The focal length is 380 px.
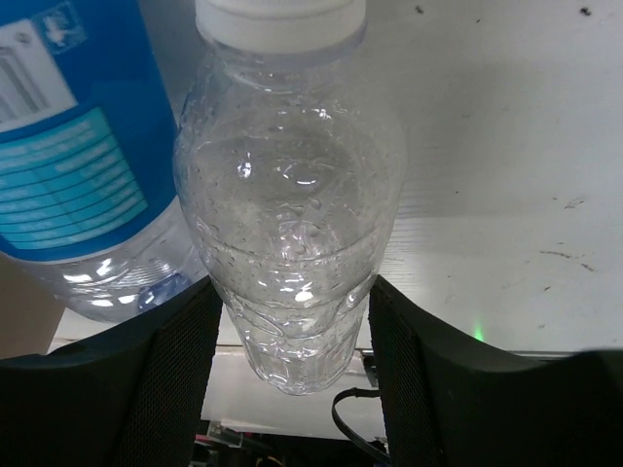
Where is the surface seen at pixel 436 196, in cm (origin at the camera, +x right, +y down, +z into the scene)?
(5.2, -1.8, 15.9)

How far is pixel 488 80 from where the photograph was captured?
0.114 m

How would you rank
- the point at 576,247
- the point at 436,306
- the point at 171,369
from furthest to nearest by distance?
1. the point at 436,306
2. the point at 576,247
3. the point at 171,369

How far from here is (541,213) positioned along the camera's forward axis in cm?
16.0

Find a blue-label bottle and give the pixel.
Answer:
(88, 165)

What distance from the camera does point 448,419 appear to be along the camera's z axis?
60 millimetres

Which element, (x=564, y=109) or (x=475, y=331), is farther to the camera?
(x=475, y=331)

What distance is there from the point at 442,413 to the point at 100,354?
0.062 metres

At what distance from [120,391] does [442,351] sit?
0.201 ft

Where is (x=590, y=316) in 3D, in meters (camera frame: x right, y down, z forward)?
(0.173, 0.048, 0.234)

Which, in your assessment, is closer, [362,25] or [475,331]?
[362,25]

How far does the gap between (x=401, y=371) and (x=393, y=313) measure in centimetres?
1.6

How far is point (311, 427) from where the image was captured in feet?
2.440

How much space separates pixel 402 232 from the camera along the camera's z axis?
182 mm

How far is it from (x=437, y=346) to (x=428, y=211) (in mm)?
99

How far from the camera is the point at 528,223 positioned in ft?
0.547

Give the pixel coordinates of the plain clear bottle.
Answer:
(292,195)

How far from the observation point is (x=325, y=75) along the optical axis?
111mm

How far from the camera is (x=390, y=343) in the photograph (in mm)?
102
